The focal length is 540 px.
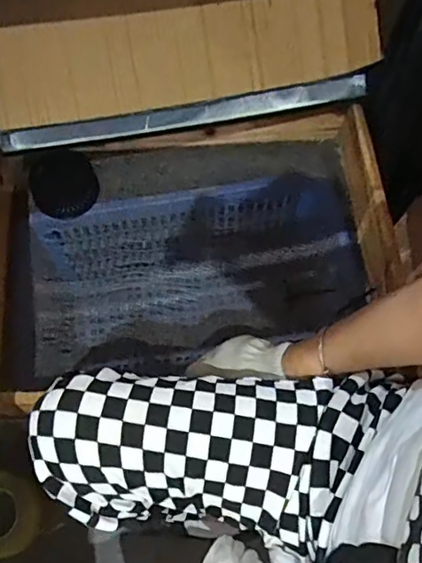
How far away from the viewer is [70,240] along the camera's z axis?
843 millimetres

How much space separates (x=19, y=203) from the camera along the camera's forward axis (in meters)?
0.81

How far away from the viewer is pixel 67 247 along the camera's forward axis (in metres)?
0.85

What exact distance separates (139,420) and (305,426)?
0.499 ft

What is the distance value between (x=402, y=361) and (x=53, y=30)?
57.2 cm

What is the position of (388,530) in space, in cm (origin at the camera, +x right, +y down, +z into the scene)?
(12.3, 17.3, 36.4)

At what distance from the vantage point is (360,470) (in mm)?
463

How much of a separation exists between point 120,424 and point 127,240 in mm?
460

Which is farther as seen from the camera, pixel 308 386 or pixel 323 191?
pixel 323 191

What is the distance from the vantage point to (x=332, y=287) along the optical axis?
78.2 centimetres

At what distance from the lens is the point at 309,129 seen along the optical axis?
2.834ft

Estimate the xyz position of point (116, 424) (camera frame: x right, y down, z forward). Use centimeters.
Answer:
(-8.5, 12.9, 46.9)

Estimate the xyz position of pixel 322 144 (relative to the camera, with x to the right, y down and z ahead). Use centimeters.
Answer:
(17.5, -21.3, 90.6)

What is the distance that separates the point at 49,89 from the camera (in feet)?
2.33

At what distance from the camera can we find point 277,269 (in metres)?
0.80

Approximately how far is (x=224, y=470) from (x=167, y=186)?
50.0cm

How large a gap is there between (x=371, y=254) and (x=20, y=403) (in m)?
0.50

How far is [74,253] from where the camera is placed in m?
0.86

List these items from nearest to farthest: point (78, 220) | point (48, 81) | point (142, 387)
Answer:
point (142, 387)
point (48, 81)
point (78, 220)

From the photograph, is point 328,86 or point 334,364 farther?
point 328,86

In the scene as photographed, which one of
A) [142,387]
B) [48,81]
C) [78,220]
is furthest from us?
[78,220]
